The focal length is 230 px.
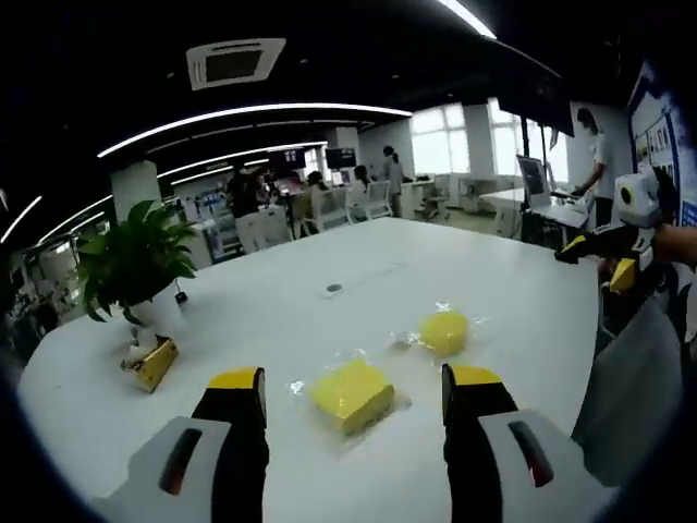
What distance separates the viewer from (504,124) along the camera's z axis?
344.1 cm

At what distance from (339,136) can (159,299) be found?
6.814m

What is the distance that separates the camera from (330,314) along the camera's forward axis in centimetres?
48.8

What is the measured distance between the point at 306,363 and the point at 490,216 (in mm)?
5105

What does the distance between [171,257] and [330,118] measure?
601.3 centimetres

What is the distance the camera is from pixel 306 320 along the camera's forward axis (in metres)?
0.473

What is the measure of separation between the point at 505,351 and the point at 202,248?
3172 millimetres

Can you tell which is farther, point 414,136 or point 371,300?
point 414,136

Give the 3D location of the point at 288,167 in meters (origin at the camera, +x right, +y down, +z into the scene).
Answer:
(-0.998, -1.457, 3.266)

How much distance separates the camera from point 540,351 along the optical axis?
271 mm

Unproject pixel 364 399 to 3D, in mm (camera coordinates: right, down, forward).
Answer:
(13, 160, 235)

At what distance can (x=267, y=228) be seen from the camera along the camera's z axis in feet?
9.509

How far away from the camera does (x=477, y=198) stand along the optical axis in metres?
4.381

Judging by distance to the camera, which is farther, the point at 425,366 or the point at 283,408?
the point at 425,366

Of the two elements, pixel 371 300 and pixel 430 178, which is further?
pixel 430 178

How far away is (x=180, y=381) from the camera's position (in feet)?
0.965

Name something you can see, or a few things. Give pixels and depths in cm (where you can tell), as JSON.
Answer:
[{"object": "white table", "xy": [272, 294], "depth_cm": 60.2}, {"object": "round grommet", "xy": [333, 289], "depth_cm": 59.4}, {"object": "leafy plant", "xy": [136, 262]}, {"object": "small gold-coloured box", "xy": [155, 363]}]

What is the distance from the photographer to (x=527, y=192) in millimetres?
734
